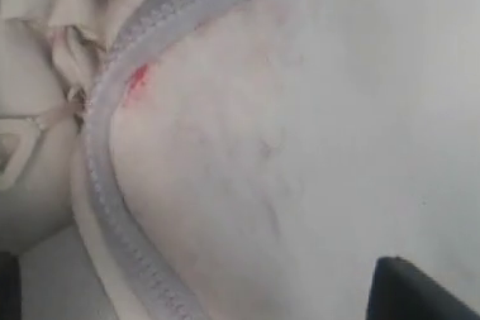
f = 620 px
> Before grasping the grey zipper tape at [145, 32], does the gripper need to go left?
yep
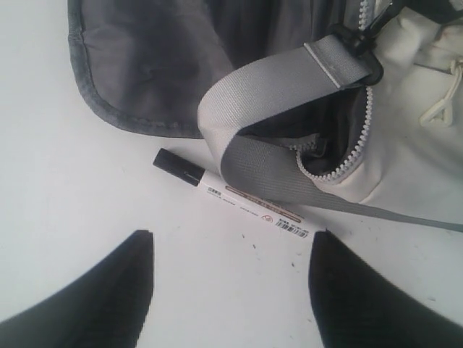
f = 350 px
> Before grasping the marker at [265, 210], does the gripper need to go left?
nope
